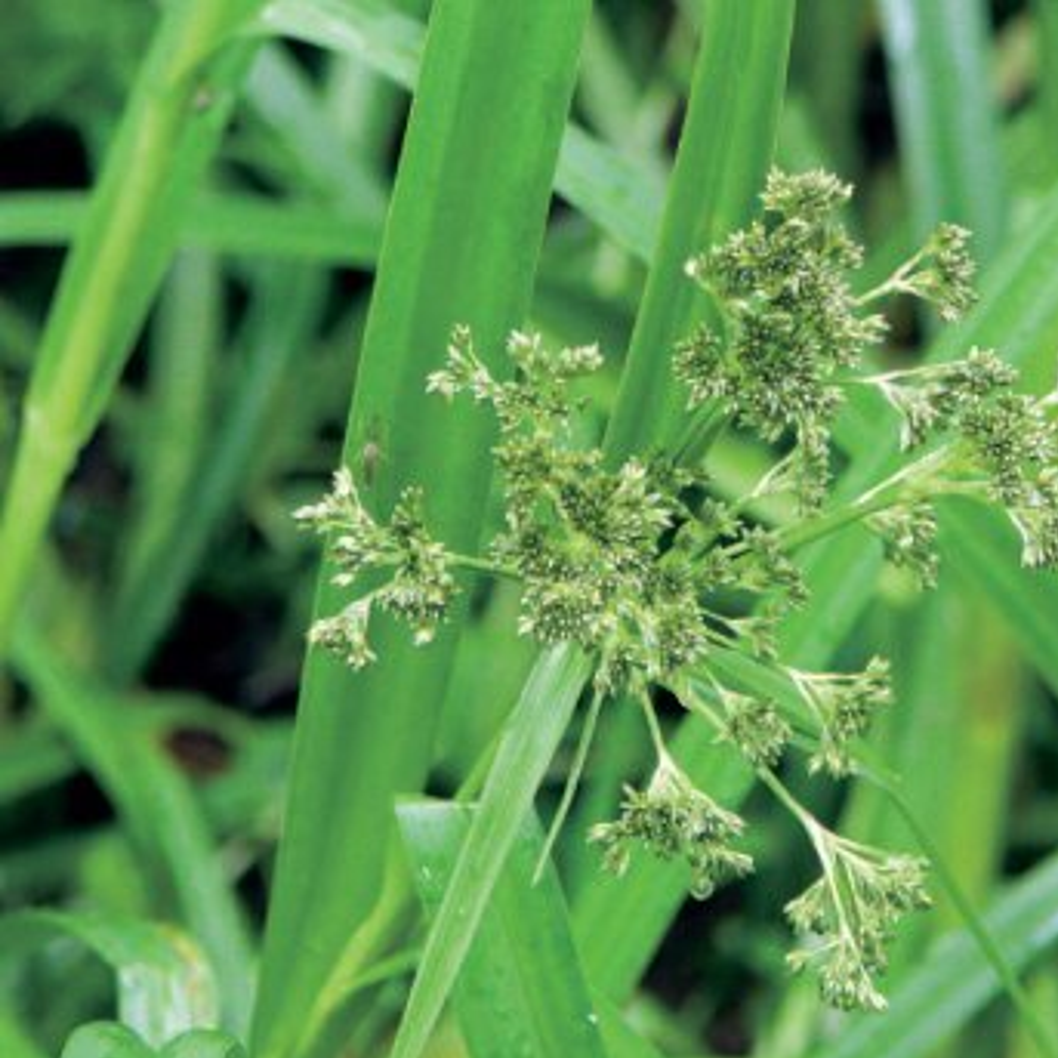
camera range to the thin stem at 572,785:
38 centimetres
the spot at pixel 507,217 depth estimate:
45 centimetres
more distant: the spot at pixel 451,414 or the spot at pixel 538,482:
the spot at pixel 451,414
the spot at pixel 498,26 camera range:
45 centimetres
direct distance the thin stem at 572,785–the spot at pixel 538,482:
4 centimetres
